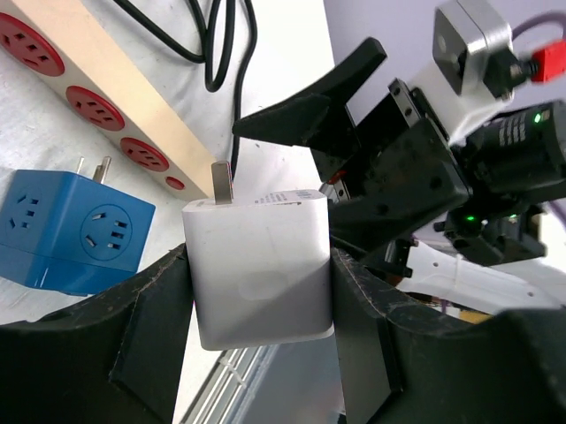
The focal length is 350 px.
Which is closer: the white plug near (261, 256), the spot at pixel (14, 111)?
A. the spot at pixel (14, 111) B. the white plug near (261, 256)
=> B
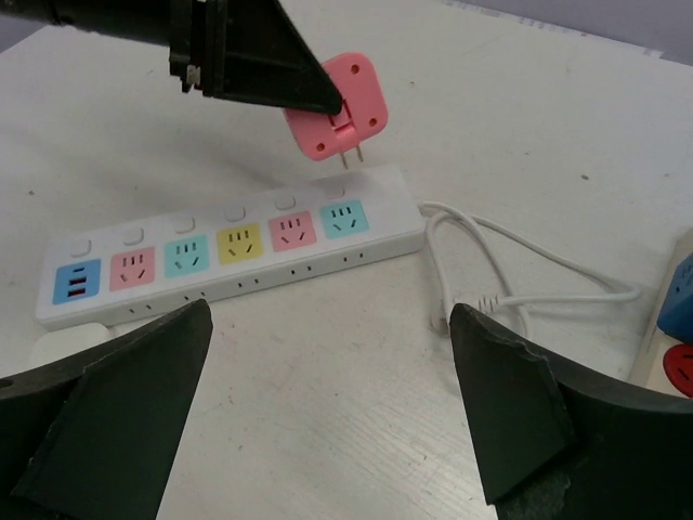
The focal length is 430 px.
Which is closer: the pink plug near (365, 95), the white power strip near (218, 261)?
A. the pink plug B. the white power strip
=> A
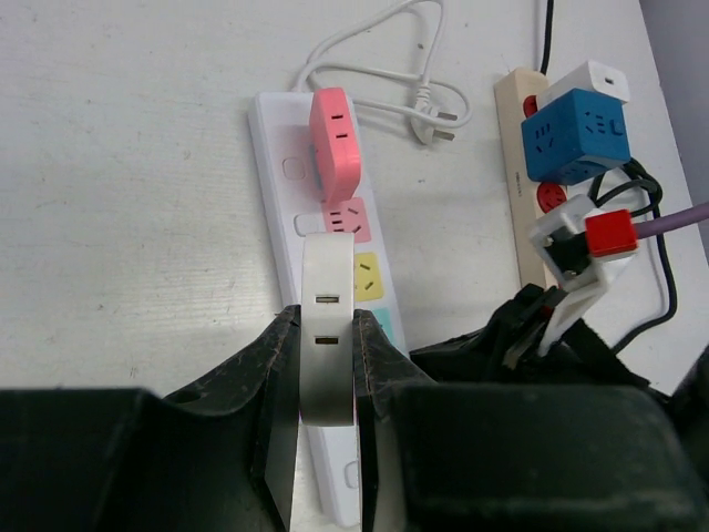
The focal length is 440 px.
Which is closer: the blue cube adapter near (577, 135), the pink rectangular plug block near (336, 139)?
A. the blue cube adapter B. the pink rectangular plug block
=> B
